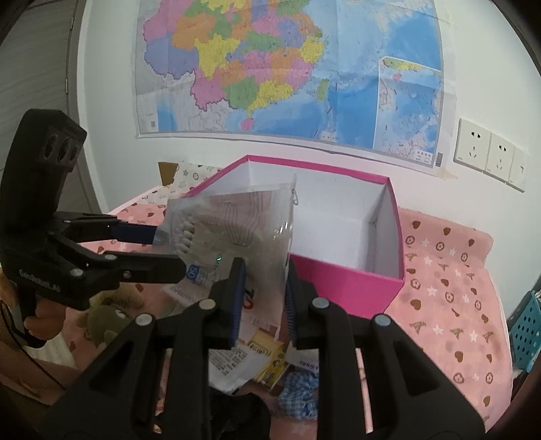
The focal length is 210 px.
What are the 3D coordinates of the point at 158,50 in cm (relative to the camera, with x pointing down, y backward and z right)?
(-51.0, -44.6, -32.7)

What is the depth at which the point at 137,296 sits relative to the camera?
235 mm

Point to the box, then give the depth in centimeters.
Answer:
(344, 284), 17.6 centimeters

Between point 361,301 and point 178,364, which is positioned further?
point 361,301

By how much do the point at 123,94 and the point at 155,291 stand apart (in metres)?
0.805

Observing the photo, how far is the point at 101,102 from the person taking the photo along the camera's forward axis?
0.726 meters

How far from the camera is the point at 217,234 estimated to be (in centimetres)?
14.7

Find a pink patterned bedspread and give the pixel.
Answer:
[449, 277]

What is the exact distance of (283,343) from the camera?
18.4 centimetres

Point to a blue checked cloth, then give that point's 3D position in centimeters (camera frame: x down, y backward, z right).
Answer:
(300,389), at (16.8, -14.2, 3.7)

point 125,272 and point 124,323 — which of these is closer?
point 125,272

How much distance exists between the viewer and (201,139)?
53.0 cm

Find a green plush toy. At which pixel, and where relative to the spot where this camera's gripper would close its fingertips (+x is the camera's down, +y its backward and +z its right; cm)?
(104, 318), offset (8.2, -3.0, -17.7)

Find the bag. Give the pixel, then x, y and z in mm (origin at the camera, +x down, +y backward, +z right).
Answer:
[243, 223], at (7, -136, -12)

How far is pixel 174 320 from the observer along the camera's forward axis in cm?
6.9

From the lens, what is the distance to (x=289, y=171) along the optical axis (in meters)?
0.407

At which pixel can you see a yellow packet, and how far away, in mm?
(270, 365), 161 mm

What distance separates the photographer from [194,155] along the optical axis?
568 mm

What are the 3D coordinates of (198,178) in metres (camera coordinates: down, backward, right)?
(-0.091, -0.546, -0.174)

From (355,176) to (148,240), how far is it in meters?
0.340

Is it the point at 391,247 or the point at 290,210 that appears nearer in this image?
the point at 290,210

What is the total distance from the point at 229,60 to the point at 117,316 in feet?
1.707

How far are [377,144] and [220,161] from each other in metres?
0.382
